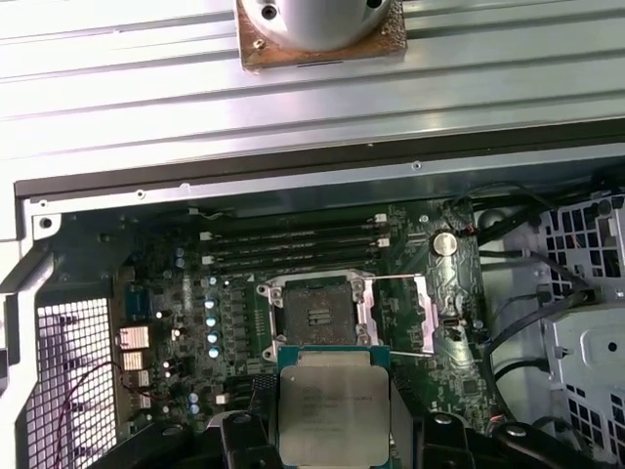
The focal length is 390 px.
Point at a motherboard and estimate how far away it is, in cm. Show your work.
Pixel: (227, 288)
Endpoints: (127, 316), (481, 316)
Size in the image = 481 − 127 = 354 px
True size ≈ 30.1 cm
Depth = focal length × true size ÷ size in the image = 390 × 30.1 ÷ 354 = 33.2 cm
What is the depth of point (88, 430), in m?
0.261
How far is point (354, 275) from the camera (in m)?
0.332
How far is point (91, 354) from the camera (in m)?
0.274
